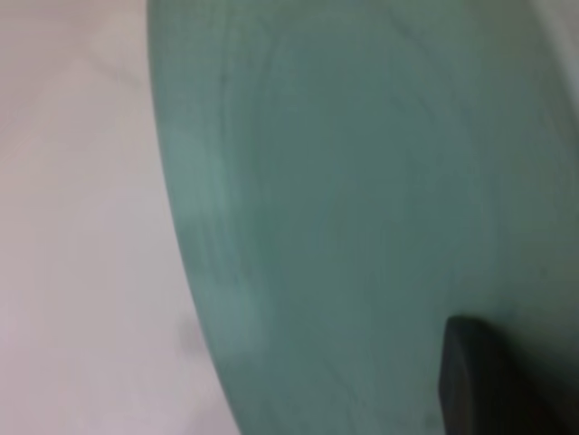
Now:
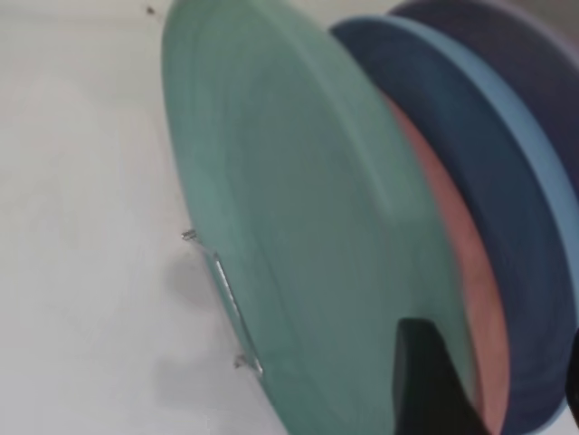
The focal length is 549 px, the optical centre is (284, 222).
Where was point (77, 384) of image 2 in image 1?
[154, 392]
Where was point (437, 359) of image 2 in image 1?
on the gripper
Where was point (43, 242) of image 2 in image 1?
[145, 272]
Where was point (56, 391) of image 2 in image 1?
[138, 394]
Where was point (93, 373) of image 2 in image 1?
[168, 385]
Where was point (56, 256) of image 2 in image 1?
[153, 285]
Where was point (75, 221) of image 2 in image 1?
[172, 258]
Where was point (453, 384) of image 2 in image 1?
on the gripper
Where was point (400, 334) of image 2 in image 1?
on the gripper
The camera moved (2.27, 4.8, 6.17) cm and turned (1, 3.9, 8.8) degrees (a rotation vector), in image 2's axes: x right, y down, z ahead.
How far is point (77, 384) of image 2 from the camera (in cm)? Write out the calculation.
In image 1: (154, 392)
Lens distortion: small
With the camera's turn undone = (154, 392) rotated by (-1, -3.9, -8.8) degrees = (142, 427)
Disparity in x = 142 - 77 = 65 px
Pixels from centre = 142 - 284 = -142 px
Depth = (focal length · move right - pixels from centre · move ahead) / disparity = (549 · 2.27 - (-142) · 6.17) / 65 = (1246.23 - (-876.14)) / 65 = 2122.37 / 65 = 32.7 cm
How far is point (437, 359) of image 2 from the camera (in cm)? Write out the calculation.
In image 1: it moves with the camera, so can't triangulate
Depth ≈ 10.4 cm
